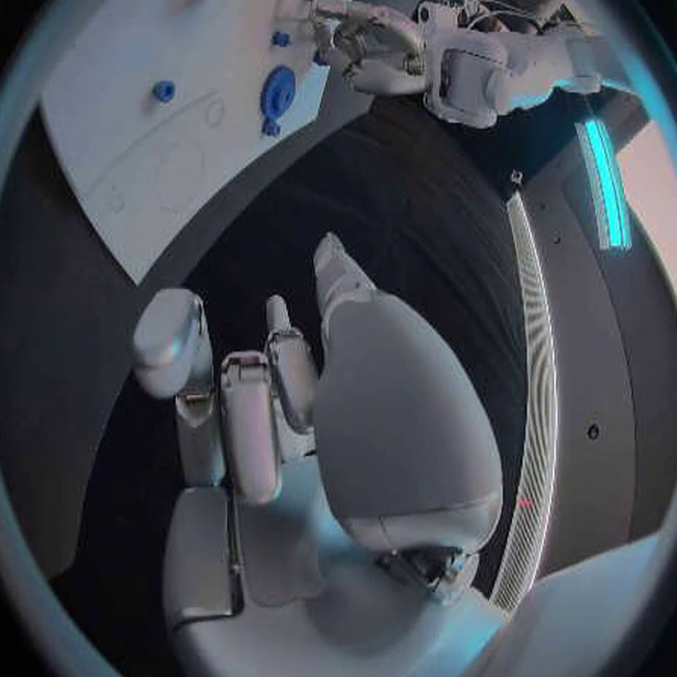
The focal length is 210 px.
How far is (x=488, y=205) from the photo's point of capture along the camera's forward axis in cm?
148.4

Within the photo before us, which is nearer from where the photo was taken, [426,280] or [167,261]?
[167,261]

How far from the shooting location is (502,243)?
4.448 feet

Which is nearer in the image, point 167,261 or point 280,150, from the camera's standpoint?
point 167,261

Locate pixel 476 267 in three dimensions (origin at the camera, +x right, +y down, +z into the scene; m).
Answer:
(0.885, -0.363, 1.100)

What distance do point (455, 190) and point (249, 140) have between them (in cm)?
170.2

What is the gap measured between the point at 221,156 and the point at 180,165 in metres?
0.063

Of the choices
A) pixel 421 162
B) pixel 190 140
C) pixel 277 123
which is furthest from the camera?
pixel 421 162

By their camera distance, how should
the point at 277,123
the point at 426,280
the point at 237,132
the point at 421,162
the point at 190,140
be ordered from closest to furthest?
the point at 190,140 → the point at 237,132 → the point at 277,123 → the point at 426,280 → the point at 421,162

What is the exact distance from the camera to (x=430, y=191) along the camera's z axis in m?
1.179

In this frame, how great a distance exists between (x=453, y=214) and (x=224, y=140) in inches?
58.09

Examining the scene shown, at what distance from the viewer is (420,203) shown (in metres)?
1.096

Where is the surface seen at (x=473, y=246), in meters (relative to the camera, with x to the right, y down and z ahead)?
(0.921, -0.502, 1.156)

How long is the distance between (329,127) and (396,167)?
0.964 m

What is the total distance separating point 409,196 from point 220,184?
3.890 feet

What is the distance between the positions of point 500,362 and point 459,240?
0.663 metres

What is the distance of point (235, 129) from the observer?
0.173 metres

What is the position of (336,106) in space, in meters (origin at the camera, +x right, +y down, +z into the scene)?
(-0.003, -0.441, 0.362)

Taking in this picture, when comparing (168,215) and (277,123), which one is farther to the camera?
(277,123)

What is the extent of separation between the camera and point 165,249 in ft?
0.592

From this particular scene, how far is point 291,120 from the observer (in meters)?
0.258

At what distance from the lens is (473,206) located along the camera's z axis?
1.337 m

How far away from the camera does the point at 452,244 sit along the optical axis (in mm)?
1081
